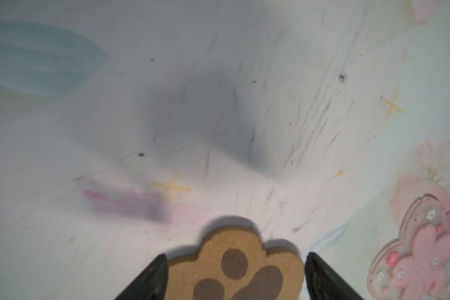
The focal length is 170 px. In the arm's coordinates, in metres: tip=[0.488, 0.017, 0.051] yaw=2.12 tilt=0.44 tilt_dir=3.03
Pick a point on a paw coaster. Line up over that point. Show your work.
Paw coaster: pixel (235, 261)
Going straight down, the gripper lands at: (226, 227)
Error right in the picture ~ 0.007 m
Error up in the picture ~ -0.027 m
Picture right, in the arm's axes = (cos(yaw), sin(yaw)) = (cos(2.12), sin(2.12)) = (-0.522, 0.853)
Picture up, in the arm's axes = (-sin(yaw), cos(yaw)) = (-0.853, -0.522)
Move = error right * picture right + error up * picture up = 0.007 * (-0.522, 0.853) + (-0.027) * (-0.853, -0.522) = (0.019, 0.020) m
Target = tip + move = (0.488, 0.017) + (0.019, 0.020) = (0.507, 0.037) m
Distance to move = sqrt(0.019**2 + 0.020**2) = 0.028 m
Lined up before moving (within 0.02 m)? 0.028 >= 0.02, so no
